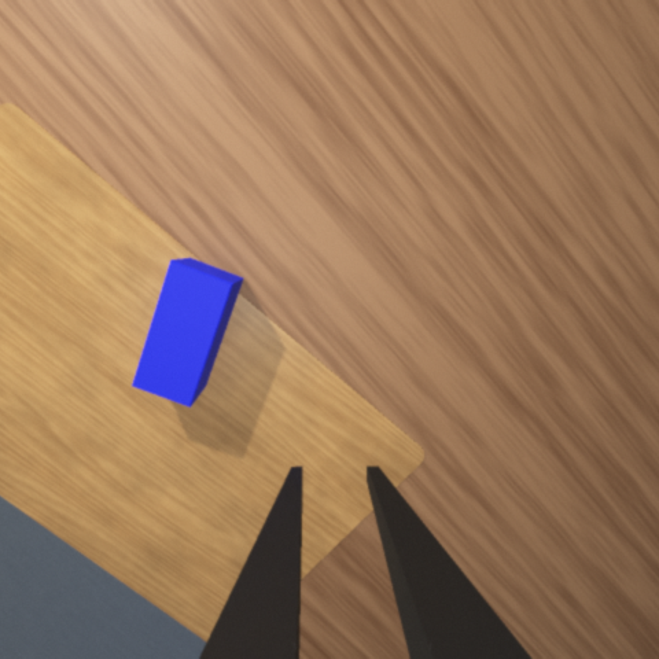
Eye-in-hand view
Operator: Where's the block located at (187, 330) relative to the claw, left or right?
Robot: Left, as far as I can tell.
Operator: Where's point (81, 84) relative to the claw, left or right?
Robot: Left, as far as I can tell.
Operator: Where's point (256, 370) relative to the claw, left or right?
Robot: Left, as far as I can tell.
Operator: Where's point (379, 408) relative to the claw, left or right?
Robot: Right, as far as I can tell.
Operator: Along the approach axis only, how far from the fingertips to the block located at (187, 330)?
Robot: It's 144 millimeters.
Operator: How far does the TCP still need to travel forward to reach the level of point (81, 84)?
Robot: About 184 millimeters.
